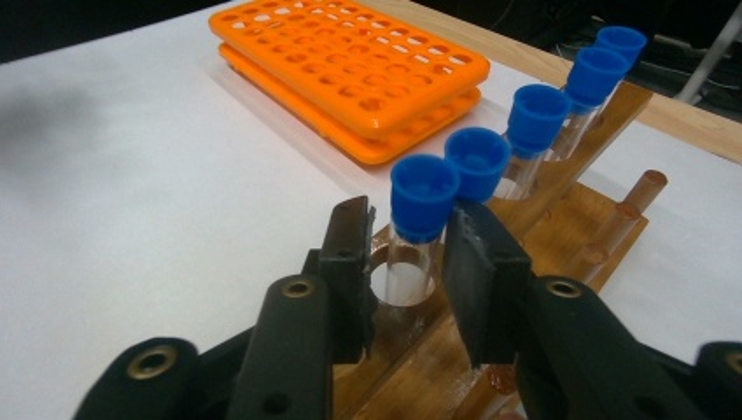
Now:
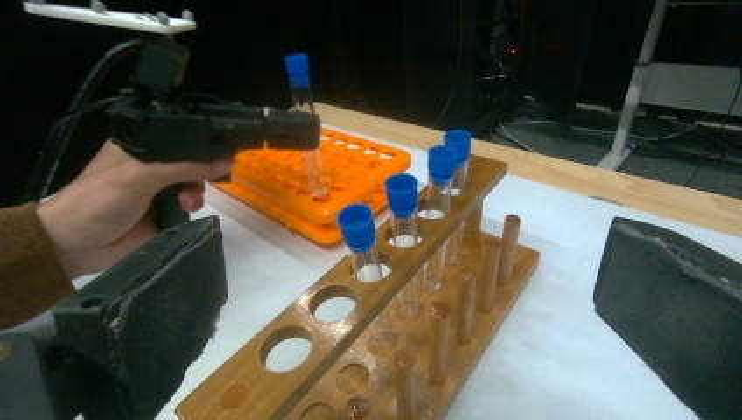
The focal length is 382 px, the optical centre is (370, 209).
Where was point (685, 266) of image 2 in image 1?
on the gripper
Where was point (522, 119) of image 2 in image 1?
[582, 44]
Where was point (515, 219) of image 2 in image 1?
[658, 178]
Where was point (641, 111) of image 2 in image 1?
[728, 52]
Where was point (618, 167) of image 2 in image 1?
hidden
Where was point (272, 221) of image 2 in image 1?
[301, 125]
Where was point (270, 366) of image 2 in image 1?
hidden
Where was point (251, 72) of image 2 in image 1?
out of view
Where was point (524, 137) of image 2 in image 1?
hidden
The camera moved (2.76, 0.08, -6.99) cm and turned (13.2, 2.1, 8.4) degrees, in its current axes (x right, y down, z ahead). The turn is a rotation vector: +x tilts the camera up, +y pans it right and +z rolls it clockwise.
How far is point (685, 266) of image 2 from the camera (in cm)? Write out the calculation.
In image 1: it moves with the camera, so can't triangulate
Depth ≈ 6.6 cm
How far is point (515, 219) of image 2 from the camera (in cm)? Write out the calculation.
In image 1: (658, 178)
Lens distortion: small
With the camera's turn undone = (658, 178) rotated by (-13.2, -2.1, -8.4) degrees = (634, 226)
Parallax in x = 634 - 515 = 119 px
Pixels from centre = 634 - 370 = 264 px
Depth = (focal length · move right - pixels from centre · move ahead) / parallax = (382 · 2.76 - 264 · (-6.99)) / 119 = (1054.32 - (-1845.36)) / 119 = 2899.68 / 119 = 24.4 cm
